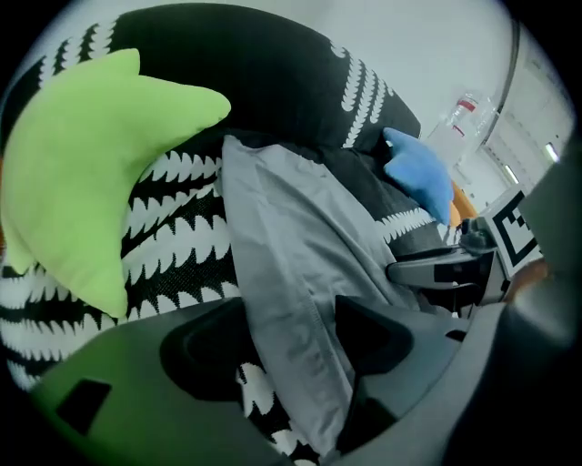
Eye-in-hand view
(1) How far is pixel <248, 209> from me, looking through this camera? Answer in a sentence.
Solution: I'd estimate 11.0 centimetres.
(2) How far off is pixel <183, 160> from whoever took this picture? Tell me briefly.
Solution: About 14.9 centimetres from the camera.
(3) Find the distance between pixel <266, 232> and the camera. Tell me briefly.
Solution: 10.9 centimetres, roughly.
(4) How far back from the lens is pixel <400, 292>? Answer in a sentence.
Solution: Pixel <400, 292> sits about 15.6 centimetres away.
